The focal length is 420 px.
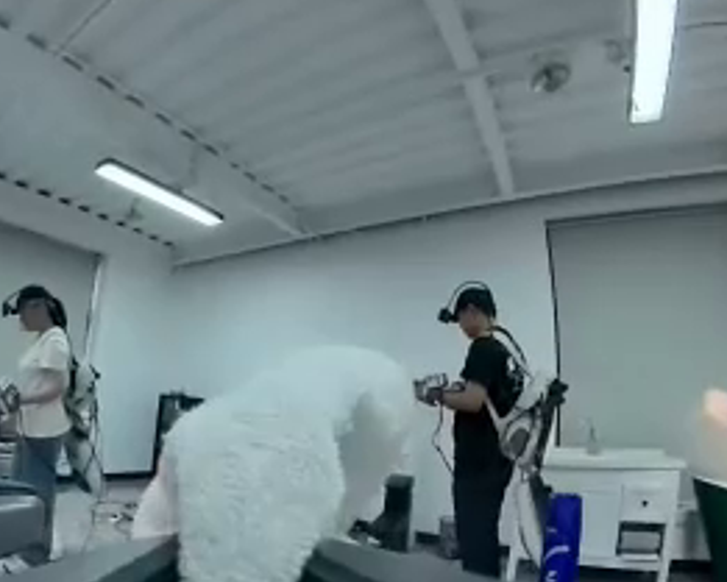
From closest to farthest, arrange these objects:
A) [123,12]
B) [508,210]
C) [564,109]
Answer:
[123,12], [564,109], [508,210]

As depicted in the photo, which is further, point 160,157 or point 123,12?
point 160,157

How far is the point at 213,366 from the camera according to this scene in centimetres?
453.2

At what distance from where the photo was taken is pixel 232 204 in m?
3.971

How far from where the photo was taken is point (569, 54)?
1.924 meters

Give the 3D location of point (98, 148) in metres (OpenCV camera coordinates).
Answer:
(-2.031, -1.195, 2.835)

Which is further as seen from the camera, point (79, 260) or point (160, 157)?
point (79, 260)

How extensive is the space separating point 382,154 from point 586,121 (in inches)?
56.98

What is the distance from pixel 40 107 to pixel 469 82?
274.5 cm

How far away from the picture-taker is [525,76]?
242.9cm

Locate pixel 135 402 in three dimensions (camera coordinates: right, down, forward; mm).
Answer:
(-2610, 1315, 4299)

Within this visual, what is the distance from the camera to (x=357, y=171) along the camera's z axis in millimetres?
3461

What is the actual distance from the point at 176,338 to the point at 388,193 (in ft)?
10.086

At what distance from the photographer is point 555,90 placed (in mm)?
2026

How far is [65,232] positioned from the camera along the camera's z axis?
3627 millimetres

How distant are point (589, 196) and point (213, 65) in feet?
9.654

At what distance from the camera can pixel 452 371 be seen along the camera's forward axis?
352.4cm

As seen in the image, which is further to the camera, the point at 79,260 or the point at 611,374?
the point at 79,260

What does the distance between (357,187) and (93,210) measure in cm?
278.8

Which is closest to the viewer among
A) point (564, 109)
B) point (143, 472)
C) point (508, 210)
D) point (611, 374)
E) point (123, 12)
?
point (123, 12)

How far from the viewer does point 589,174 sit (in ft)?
10.559

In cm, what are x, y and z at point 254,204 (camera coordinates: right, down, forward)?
(-89.9, -75.1, 350.2)

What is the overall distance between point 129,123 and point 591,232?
3.500 metres
